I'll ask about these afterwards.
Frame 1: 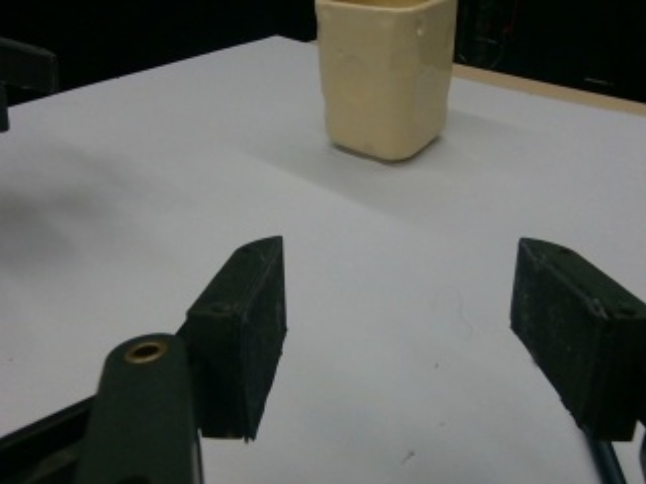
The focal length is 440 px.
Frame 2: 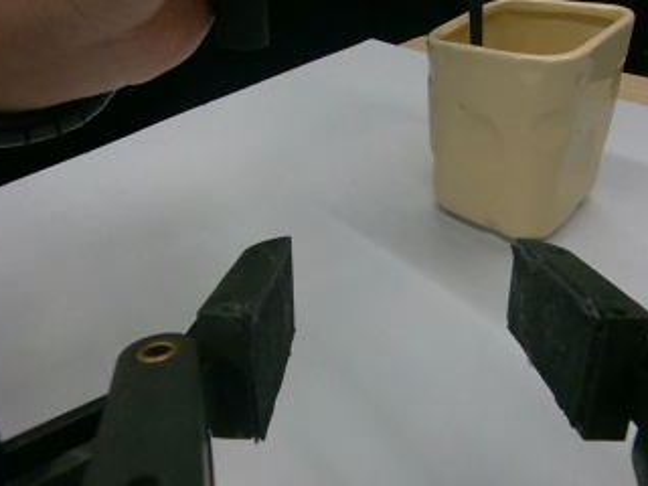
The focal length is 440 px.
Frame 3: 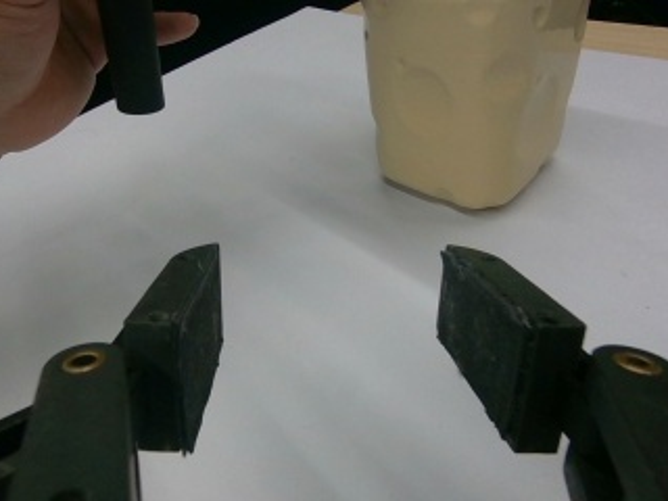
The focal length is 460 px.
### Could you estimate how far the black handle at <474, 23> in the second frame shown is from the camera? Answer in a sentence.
From where the picture was taken, the black handle at <474, 23> in the second frame shown is about 0.217 metres away.

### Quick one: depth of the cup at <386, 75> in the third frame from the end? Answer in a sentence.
Along the camera's viewing axis, the cup at <386, 75> in the third frame from the end is 0.285 metres out.

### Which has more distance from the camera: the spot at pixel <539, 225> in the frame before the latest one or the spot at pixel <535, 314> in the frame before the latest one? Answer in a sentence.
Of the spot at pixel <535, 314> in the frame before the latest one and the spot at pixel <539, 225> in the frame before the latest one, the more distant from the viewpoint is the spot at pixel <539, 225> in the frame before the latest one.

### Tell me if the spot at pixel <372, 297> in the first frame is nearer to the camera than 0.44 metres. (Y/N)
Y.

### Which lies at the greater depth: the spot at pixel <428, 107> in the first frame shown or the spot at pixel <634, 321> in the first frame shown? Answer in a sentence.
Of the pair the spot at pixel <428, 107> in the first frame shown and the spot at pixel <634, 321> in the first frame shown, the one farther out is the spot at pixel <428, 107> in the first frame shown.

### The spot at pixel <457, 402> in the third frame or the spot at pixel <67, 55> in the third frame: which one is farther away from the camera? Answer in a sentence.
From the camera's viewpoint, the farther of the spot at pixel <457, 402> in the third frame and the spot at pixel <67, 55> in the third frame is the spot at pixel <67, 55> in the third frame.

